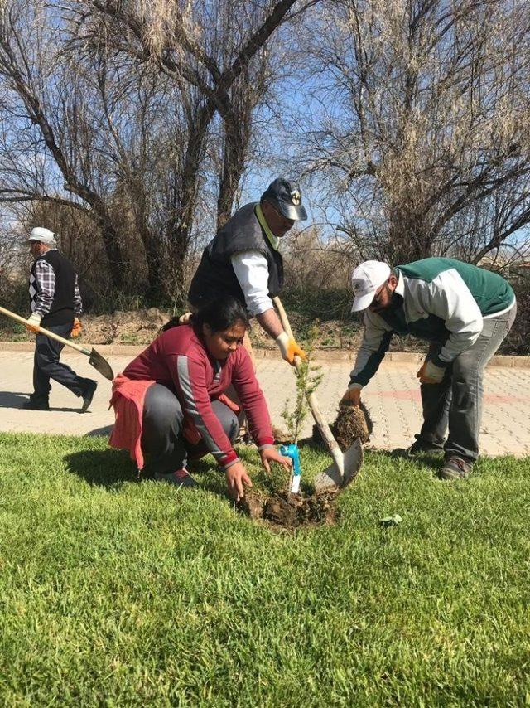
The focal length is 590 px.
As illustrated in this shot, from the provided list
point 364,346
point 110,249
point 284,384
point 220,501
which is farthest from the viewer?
point 110,249

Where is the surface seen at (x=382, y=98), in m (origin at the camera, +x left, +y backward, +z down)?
(-2.14, -10.72, -4.67)

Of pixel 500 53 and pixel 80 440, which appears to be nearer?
pixel 80 440

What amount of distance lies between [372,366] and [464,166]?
727 centimetres

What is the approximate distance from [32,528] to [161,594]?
3.00 feet

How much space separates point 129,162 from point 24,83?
239 centimetres

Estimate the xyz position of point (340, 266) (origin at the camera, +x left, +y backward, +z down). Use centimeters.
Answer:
(-155, -1202, -179)

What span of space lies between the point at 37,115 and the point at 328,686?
39.3 ft

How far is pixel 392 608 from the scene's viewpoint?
2.22 metres

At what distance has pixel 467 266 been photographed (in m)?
4.11

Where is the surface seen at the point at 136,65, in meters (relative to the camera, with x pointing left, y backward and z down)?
(2.37, -10.80, -5.30)

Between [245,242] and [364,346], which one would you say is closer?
[245,242]

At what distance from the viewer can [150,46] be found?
33.3 ft

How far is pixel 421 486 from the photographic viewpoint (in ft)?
11.9

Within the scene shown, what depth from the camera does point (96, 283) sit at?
41.7ft

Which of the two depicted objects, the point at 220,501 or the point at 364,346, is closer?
the point at 220,501

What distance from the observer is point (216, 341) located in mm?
3334

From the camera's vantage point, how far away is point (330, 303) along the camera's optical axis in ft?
39.9

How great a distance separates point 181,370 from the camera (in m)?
3.32

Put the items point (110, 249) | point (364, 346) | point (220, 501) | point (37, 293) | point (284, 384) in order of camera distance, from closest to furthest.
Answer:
point (220, 501) < point (364, 346) < point (37, 293) < point (284, 384) < point (110, 249)

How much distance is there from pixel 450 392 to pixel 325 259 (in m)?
7.91

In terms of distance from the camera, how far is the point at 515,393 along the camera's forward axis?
762cm

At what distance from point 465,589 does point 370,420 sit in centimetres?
242
